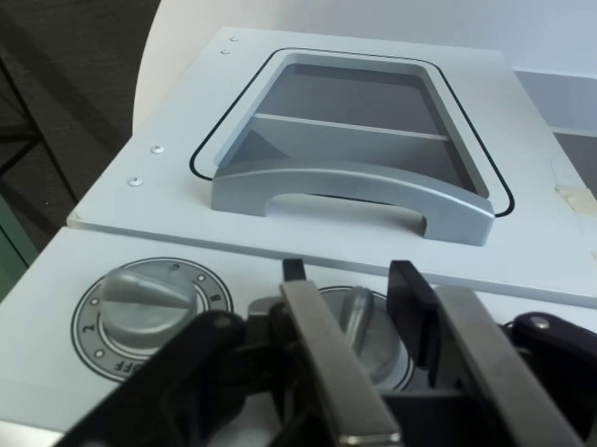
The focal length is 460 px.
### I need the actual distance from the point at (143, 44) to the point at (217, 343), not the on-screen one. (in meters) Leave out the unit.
1.277

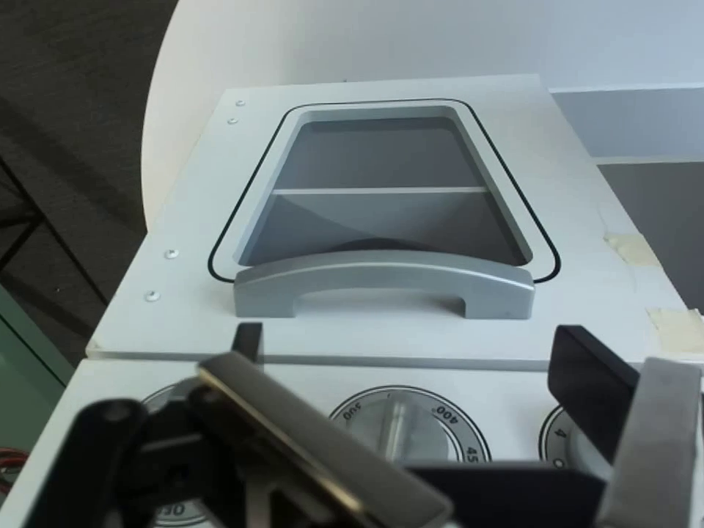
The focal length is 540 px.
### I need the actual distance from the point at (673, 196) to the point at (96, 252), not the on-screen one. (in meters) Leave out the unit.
1.521

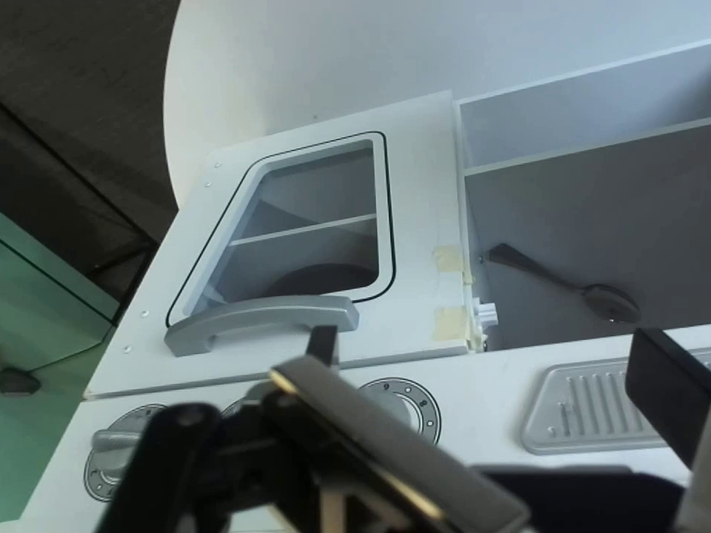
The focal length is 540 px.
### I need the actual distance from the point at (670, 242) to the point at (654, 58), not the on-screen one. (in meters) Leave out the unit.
0.153

